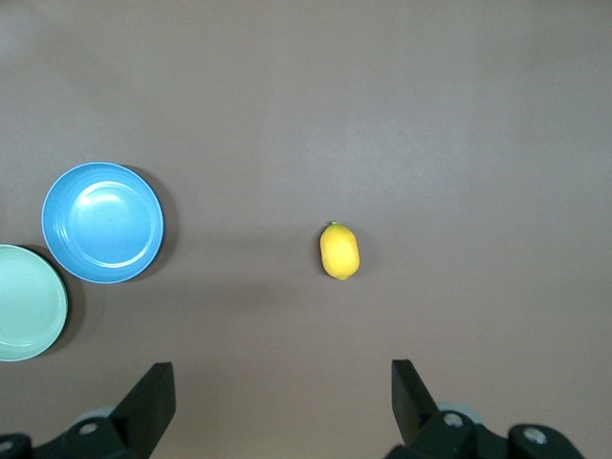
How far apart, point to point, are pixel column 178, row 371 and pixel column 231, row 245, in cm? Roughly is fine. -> ~24 centimetres.
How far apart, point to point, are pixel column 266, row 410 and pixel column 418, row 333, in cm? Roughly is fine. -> ~30 centimetres.
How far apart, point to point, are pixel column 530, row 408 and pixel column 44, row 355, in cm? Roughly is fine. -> ~86 centimetres.
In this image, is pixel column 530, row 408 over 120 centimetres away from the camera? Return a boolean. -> False
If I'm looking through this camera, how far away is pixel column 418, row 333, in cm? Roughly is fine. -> ~63 centimetres.
